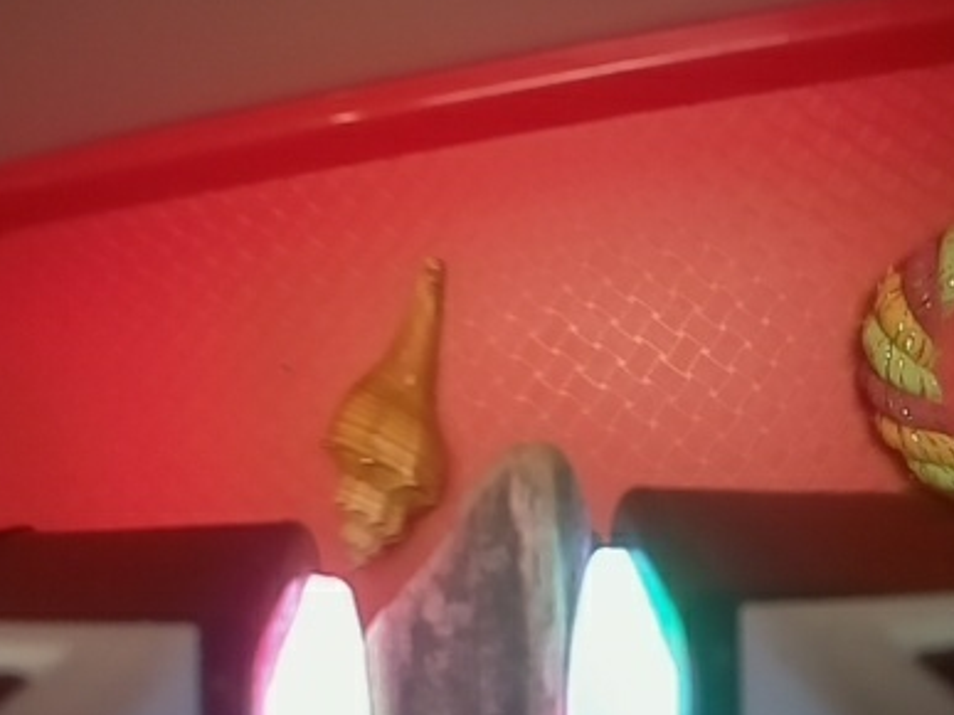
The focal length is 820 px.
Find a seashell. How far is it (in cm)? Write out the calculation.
Pixel: (395, 432)
Edges: (336, 412), (437, 412)
Size in pixels = 437 − 336 = 101 px
Physical size ≈ 2.7 cm
Depth = focal length × physical size ÷ size in pixels = 820 × 2.7 ÷ 101 = 21.9 cm
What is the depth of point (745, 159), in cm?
22.9
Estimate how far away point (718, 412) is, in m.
0.22
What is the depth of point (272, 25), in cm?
20.6
